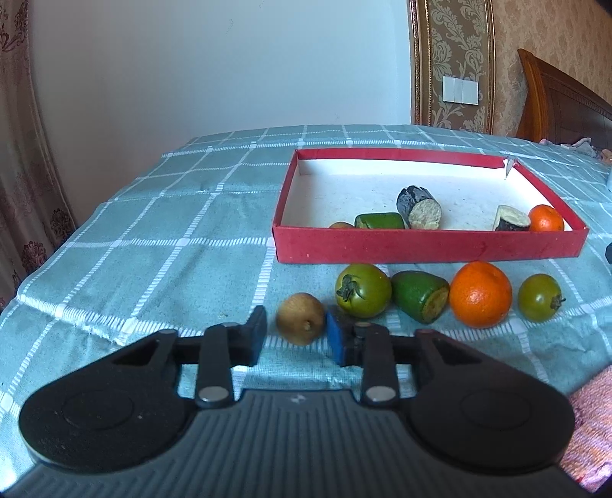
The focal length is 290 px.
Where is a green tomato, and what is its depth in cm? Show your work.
Position in the image: (362, 287)
Opposite edges: (336, 291), (391, 291)
Apparent size = 391 - 336 = 55 px
Physical size ≈ 3.3 cm
Depth = focal length * physical size / apparent size = 290 * 3.3 / 55 = 17.4 cm
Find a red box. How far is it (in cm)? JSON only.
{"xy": [334, 182], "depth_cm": 33.8}
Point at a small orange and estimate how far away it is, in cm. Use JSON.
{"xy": [481, 289], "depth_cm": 14.0}
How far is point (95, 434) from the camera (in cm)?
3.7
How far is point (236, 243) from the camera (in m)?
0.26
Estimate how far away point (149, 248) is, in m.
0.26
